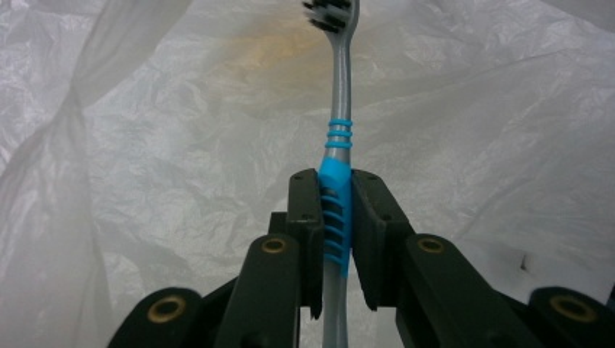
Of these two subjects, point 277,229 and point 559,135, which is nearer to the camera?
point 277,229

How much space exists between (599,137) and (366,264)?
244mm

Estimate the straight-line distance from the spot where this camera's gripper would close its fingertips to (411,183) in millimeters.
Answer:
110

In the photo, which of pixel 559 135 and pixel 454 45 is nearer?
pixel 559 135

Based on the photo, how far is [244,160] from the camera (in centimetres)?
21.1

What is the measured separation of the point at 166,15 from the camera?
0.24m

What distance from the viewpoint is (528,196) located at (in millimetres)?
204

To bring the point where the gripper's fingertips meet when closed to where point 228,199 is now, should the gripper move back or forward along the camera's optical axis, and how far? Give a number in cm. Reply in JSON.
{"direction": "forward", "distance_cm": 8.8}

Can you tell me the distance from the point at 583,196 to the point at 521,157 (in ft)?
0.14

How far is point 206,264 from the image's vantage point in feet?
0.61

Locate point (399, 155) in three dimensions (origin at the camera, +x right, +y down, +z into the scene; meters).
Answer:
(0.062, -0.013, 0.214)

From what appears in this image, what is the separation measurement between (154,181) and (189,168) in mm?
24

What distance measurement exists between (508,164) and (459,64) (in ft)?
0.29

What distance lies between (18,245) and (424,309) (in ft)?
0.79

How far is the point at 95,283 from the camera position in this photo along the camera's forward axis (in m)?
0.18

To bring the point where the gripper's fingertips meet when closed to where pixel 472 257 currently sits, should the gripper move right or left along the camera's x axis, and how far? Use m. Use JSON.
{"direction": "right", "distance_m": 0.090}

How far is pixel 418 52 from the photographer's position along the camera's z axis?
24.6 centimetres

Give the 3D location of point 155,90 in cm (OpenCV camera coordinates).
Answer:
(-11.1, -6.1, 22.9)

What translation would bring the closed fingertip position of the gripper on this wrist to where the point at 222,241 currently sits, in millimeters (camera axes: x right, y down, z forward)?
(-61, 33, 79)

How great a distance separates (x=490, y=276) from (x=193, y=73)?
24.1 cm

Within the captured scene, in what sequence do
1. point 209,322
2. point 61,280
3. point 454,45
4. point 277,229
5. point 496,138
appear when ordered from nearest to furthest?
1. point 209,322
2. point 277,229
3. point 61,280
4. point 496,138
5. point 454,45

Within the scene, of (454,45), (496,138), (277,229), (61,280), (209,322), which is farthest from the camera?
(454,45)

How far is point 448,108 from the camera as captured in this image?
22.9cm

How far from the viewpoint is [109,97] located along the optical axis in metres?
0.23

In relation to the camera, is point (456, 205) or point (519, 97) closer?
point (456, 205)

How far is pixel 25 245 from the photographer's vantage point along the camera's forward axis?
0.630 ft

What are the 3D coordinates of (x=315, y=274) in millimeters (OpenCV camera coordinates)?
(2, 24, 77)
